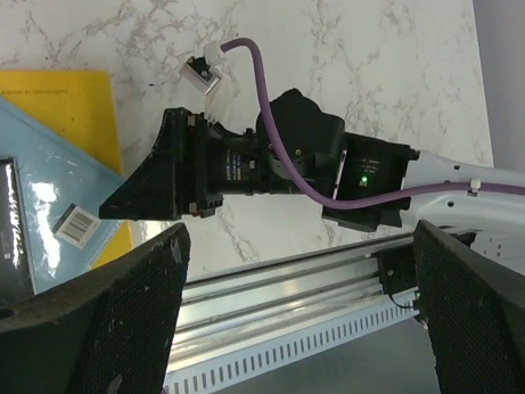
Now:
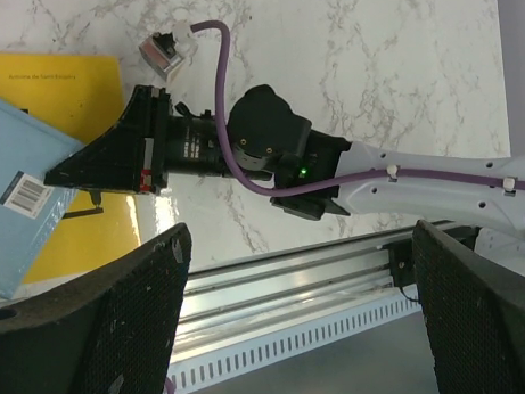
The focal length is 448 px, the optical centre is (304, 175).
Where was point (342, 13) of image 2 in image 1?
[325, 29]
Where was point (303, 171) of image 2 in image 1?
moved
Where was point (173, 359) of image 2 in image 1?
[169, 366]
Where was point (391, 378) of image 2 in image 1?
[383, 386]
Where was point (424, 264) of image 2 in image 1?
on the gripper
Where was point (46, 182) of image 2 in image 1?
moved
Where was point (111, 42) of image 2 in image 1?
[102, 59]
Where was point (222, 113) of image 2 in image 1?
moved
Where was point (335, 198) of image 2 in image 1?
moved
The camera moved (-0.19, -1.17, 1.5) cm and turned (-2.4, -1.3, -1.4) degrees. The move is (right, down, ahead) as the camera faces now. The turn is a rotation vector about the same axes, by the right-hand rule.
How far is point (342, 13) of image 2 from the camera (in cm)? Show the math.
Match in image 1: (325, 29)
Lens distortion: small
Corrected for the turn = (325, 29) rotated by (2.4, 1.3, 1.4) degrees = (339, 8)
Parallax in y = 8 - 13 = -5 px, too small to triangulate
Estimated depth ~ 65.9 cm
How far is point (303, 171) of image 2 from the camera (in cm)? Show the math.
Match in image 1: it moved, so can't triangulate
Estimated depth ~ 42.5 cm
